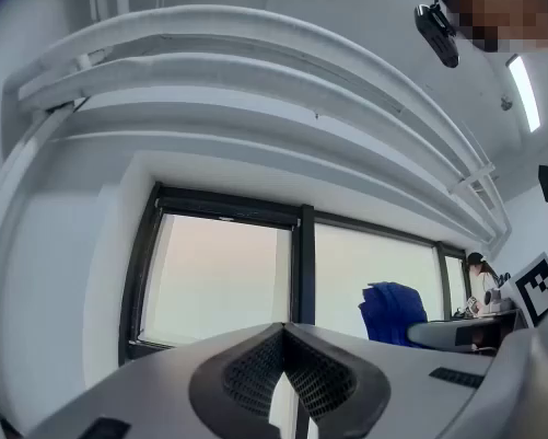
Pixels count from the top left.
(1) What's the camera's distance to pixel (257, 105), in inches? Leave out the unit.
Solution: 26.5
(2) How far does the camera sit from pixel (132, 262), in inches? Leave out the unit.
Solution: 26.0
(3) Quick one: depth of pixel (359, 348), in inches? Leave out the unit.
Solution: 2.1
